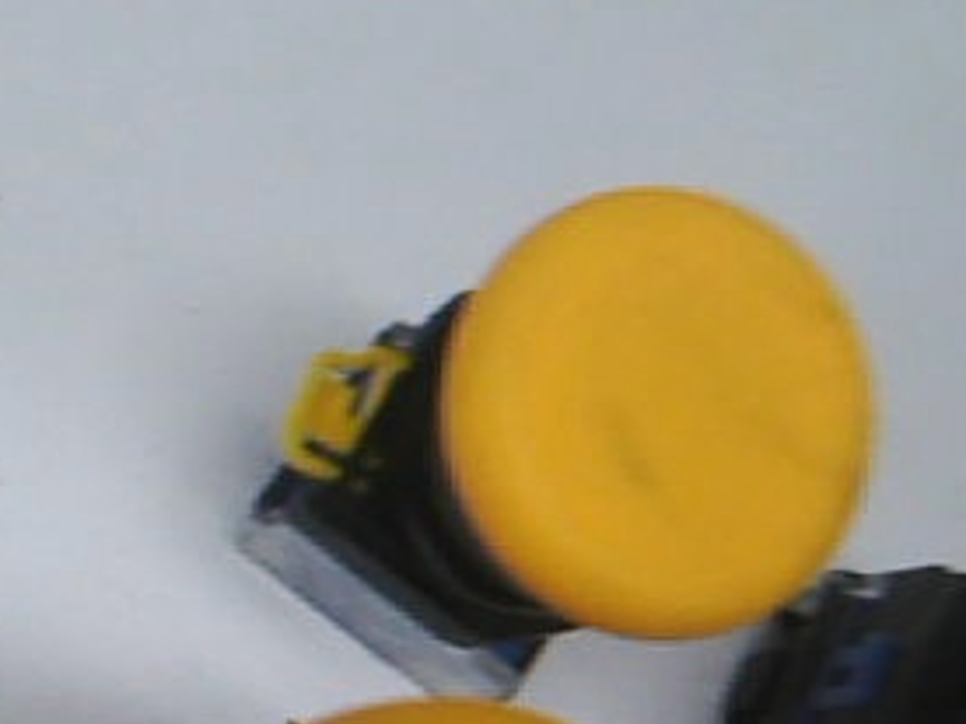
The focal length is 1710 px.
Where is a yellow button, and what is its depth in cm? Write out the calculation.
Pixel: (652, 396)
Edges: (656, 190), (656, 634)
Size in the image = 634 - 190 = 444 px
True size ~ 3.7 cm
Depth = focal length * true size / size in the image = 1710 * 3.7 / 444 = 14.2 cm
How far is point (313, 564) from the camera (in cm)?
19.1
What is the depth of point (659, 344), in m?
0.141
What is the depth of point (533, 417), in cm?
13.7
